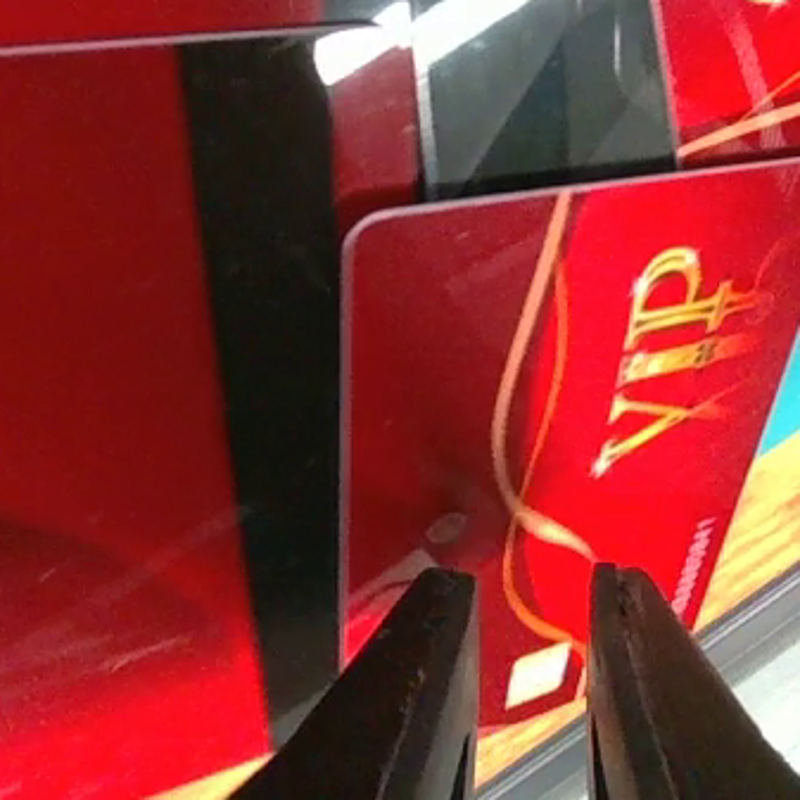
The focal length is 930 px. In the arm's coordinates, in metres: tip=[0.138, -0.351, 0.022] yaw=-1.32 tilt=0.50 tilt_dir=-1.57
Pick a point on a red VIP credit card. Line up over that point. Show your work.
Red VIP credit card: pixel (568, 354)
Going straight down, the gripper lands at: (489, 548)
Gap right in the image ~ 0.009 m
Gap up in the image ~ 0.024 m
Image right, in the arm's axes = (cos(yaw), sin(yaw)) = (cos(-1.32), sin(-1.32)) = (0.248, -0.969)
Image up, in the arm's axes = (-sin(yaw), cos(yaw)) = (0.969, 0.248)
Move = gap right * image right + gap up * image up = 0.009 * (0.248, -0.969) + 0.024 * (0.969, 0.248) = (0.025, -0.003) m
Target = tip + move = (0.138, -0.351) + (0.025, -0.003) = (0.163, -0.354) m
Length of the move = sqrt(0.025**2 + (-0.003)**2) = 0.025 m
Lined up before the move (within 0.02 m)? 0.025 >= 0.02, so no
